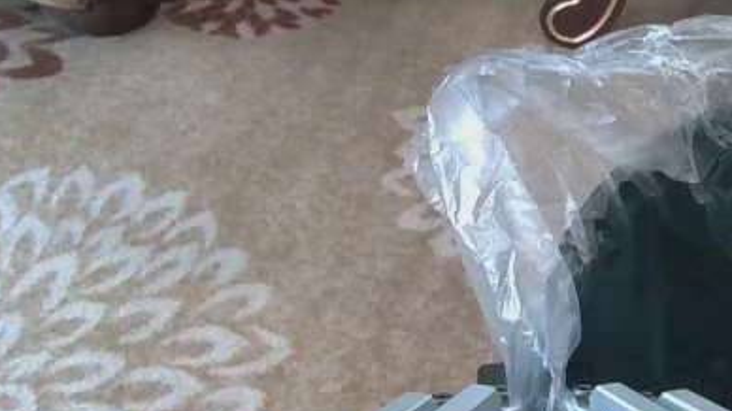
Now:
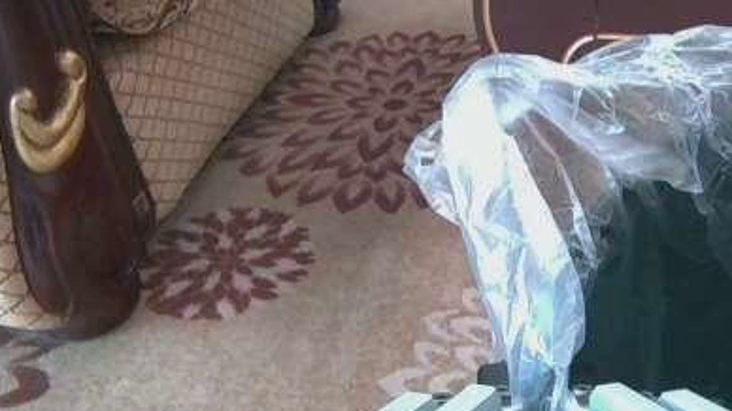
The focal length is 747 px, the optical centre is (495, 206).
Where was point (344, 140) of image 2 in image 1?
out of view
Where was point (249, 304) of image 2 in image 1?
[269, 30]
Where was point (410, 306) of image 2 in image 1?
[433, 56]
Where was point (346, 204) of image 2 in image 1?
out of view
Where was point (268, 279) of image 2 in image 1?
[291, 12]
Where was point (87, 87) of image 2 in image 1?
out of view
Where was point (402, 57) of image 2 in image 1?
out of view
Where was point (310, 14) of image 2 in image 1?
out of view
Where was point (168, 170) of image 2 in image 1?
out of view
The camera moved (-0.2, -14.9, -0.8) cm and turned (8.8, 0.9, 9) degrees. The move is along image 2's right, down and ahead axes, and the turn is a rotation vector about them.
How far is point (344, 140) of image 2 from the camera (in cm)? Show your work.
Same point in image 1: out of view, so can't triangulate
Depth by eye ≈ 120.9 cm
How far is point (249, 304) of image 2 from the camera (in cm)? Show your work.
Same point in image 1: (269, 30)
Lens distortion: small
Corrected for the turn = (269, 30) rotated by (-8.8, -0.9, -9) degrees = (245, 184)
Disparity in y = 184 - 304 = -120 px
Pixels from centre = 184 - 206 = -22 px
Depth = (focal length · move down - pixels from centre · move ahead) / disparity = (747 · (-14.9) - (-22) · (-0.8)) / (-120) = (-11130.3 - 17.6) / (-120) = -11147.9 / (-120) = 92.9 cm
